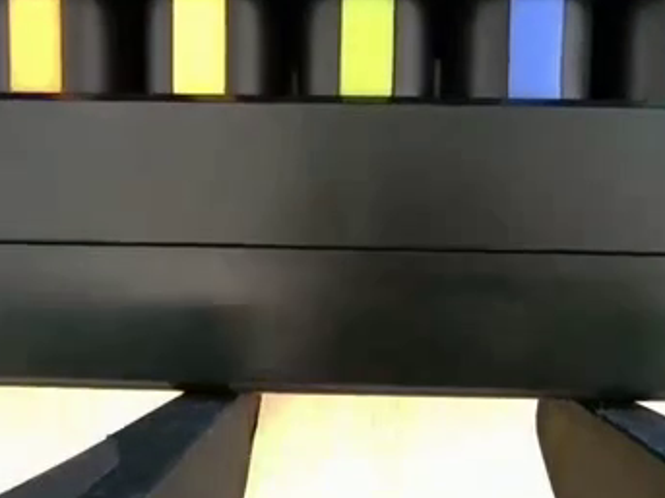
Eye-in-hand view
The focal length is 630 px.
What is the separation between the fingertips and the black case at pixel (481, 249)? Around 33 millimetres, I'd say.
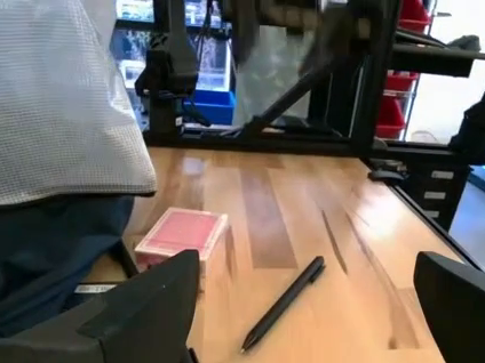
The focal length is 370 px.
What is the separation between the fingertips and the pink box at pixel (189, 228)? Around 282 millimetres, I'd say.
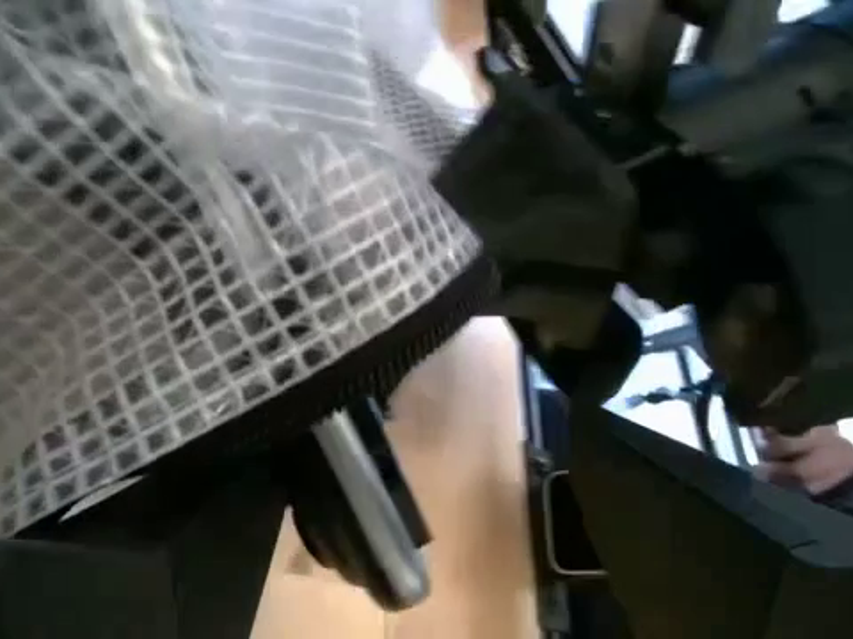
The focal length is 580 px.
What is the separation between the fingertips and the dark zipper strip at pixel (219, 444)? Around 46 millimetres, I'd say.
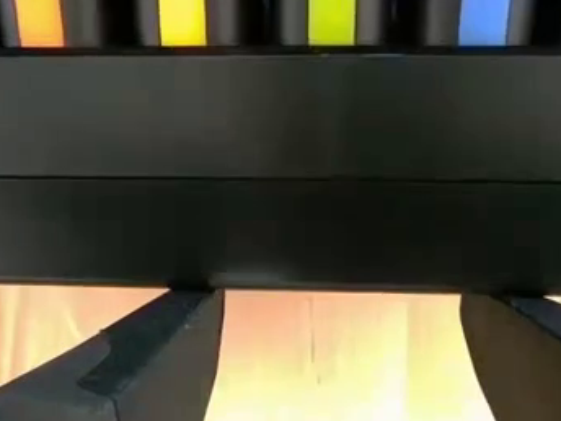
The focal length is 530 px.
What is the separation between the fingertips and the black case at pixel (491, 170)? Around 45 millimetres, I'd say.
